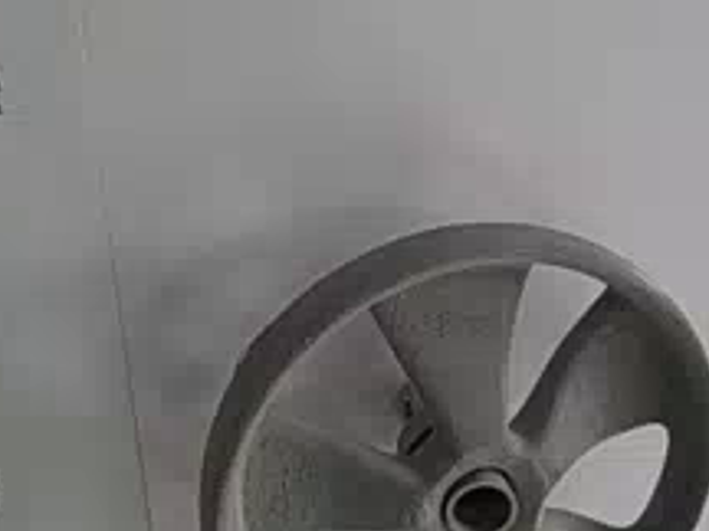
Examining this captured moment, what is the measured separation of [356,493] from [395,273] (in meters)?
0.124

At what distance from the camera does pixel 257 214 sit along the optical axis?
41.8cm

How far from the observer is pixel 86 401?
442 millimetres

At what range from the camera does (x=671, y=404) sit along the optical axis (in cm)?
40.2

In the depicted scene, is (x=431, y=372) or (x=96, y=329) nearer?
(x=431, y=372)

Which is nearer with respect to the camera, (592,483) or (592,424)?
(592,424)

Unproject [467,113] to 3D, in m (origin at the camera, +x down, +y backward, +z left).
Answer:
(-0.087, -0.416, -0.064)

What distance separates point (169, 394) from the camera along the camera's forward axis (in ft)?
1.466

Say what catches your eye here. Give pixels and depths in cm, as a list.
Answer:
- wheel (306,486): 36.2 cm

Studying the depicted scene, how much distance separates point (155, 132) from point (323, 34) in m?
0.108

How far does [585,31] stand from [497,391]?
20.9cm

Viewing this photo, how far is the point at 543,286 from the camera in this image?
45.6 cm

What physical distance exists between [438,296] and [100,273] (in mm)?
205

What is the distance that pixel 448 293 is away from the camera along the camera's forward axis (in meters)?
0.353

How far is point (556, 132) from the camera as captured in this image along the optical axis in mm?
425

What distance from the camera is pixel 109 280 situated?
1.376ft

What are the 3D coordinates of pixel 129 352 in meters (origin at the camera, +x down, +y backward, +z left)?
(0.055, -0.435, 0.142)
